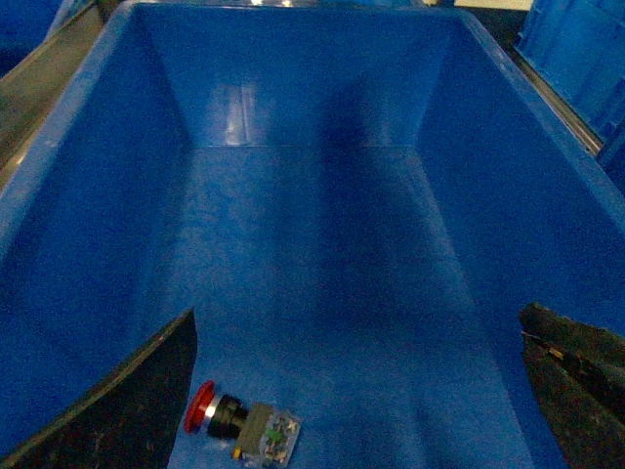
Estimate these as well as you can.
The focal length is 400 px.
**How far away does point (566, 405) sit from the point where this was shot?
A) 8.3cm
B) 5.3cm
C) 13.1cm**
A

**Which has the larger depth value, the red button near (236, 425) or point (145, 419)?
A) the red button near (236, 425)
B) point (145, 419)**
A

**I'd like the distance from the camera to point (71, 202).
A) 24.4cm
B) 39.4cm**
A

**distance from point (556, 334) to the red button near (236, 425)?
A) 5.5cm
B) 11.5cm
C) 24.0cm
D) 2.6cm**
C

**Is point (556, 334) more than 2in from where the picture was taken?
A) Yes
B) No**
A

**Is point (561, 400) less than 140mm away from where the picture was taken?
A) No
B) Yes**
B

